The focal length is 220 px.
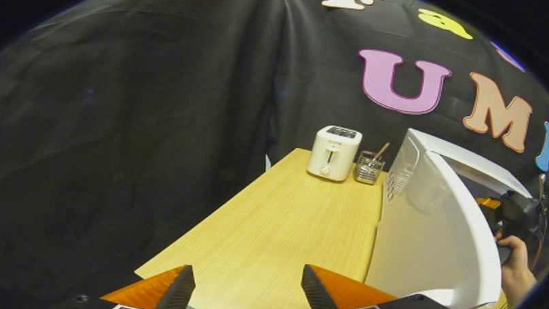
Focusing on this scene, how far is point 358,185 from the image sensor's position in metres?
0.61

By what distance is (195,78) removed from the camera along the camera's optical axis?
452 millimetres

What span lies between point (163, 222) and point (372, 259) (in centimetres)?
50.9

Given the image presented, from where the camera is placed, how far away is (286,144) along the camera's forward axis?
2.789 ft

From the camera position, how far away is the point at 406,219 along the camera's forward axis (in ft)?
0.94

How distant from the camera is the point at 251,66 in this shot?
62.1cm

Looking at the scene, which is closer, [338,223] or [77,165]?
[77,165]

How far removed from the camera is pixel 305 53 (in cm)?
70.1

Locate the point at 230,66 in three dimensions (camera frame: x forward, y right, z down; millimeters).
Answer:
(526, -107, -268)

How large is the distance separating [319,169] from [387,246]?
32.9 centimetres

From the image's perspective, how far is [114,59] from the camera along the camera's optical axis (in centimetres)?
27.3

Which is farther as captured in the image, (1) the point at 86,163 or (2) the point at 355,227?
(2) the point at 355,227

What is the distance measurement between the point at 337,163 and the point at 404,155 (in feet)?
0.61

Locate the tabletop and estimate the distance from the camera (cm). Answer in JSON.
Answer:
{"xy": [277, 240], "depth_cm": 36.4}

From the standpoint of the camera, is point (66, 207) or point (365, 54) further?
point (365, 54)

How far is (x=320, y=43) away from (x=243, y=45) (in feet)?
0.96

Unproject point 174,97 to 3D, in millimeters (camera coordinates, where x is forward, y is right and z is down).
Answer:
(422, -211, -149)

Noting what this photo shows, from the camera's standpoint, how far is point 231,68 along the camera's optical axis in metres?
0.53
